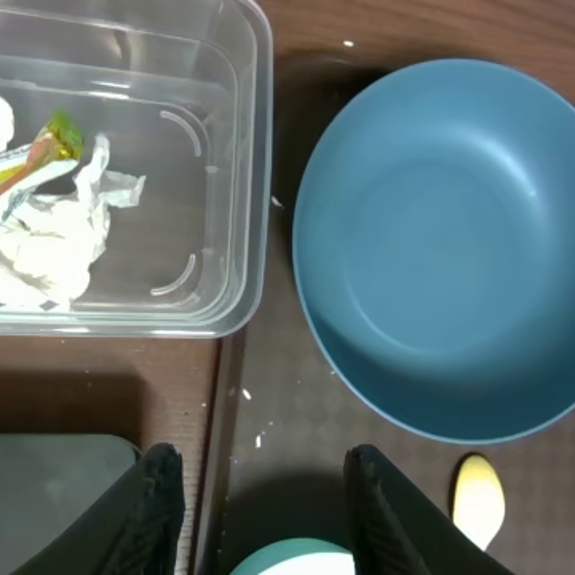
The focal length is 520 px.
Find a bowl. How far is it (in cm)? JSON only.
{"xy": [468, 269], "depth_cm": 32.2}
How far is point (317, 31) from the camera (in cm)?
31.2
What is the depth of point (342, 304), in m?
0.303
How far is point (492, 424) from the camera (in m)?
0.275
